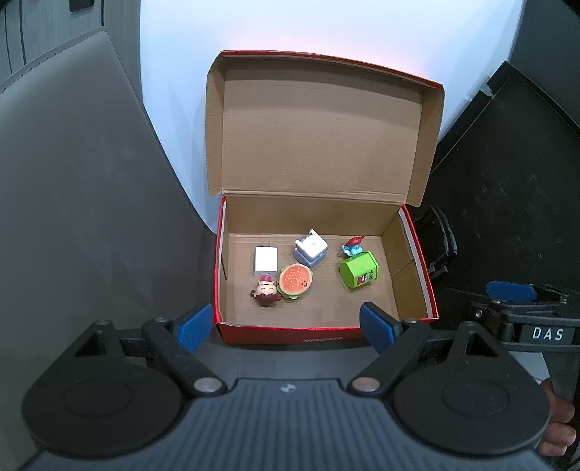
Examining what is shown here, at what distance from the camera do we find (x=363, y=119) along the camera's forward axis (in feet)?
1.218

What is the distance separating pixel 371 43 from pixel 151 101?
0.357 metres

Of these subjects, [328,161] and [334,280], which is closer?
[328,161]

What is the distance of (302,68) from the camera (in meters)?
0.327

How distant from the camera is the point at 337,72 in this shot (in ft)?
1.089

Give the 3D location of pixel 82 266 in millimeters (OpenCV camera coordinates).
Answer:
(-156, 19, 160)

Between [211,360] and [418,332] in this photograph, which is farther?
[211,360]

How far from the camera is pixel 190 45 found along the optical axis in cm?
29.4

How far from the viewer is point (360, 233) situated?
1.723 ft

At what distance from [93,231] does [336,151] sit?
1.125 feet

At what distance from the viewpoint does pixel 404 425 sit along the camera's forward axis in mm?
43

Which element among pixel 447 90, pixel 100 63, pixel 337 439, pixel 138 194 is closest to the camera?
pixel 337 439

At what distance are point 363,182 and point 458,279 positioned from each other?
0.783 ft

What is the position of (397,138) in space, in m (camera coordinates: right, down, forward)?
(0.178, -0.168, 0.389)

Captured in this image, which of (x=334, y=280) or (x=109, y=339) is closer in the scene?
(x=109, y=339)

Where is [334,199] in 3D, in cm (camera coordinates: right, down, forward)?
(7.6, -7.0, 43.2)

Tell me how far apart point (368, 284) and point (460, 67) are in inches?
16.97

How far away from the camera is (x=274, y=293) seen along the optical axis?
1.377 ft

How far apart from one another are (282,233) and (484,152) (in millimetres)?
407

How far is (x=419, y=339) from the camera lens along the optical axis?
8.1 centimetres

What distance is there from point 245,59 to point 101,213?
282mm

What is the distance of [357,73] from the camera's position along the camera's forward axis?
334 millimetres

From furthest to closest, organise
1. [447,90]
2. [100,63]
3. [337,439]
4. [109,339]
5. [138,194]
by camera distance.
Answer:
[447,90]
[138,194]
[100,63]
[109,339]
[337,439]
